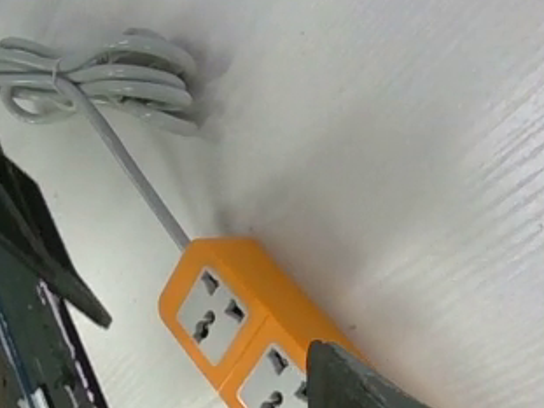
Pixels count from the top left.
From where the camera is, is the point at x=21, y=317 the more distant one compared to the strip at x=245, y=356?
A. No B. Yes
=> B
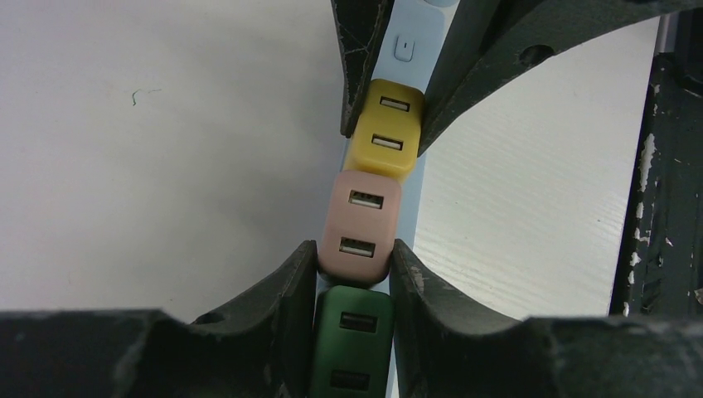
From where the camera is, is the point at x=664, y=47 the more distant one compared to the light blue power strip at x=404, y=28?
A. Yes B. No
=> A
